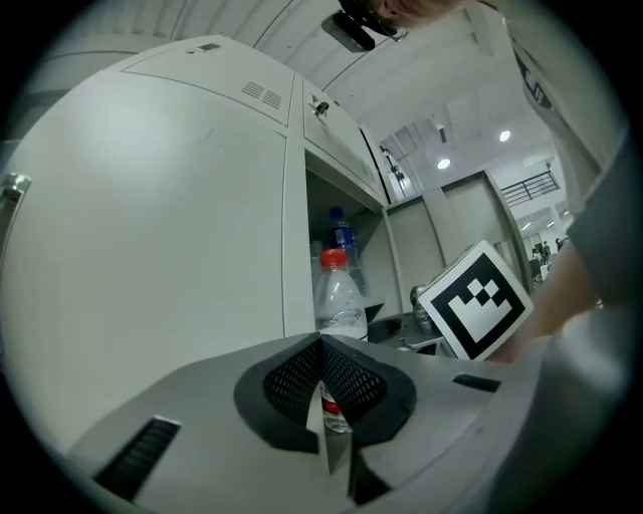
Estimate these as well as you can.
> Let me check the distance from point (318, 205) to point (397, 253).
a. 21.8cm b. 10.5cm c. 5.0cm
a.
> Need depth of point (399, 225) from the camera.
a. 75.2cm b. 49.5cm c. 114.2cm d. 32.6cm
d.
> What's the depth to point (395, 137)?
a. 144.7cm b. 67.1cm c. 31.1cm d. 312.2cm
d.
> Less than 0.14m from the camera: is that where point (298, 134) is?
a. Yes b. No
b.
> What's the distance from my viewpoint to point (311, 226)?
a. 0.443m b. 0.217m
a.
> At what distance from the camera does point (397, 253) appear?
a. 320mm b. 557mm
a.
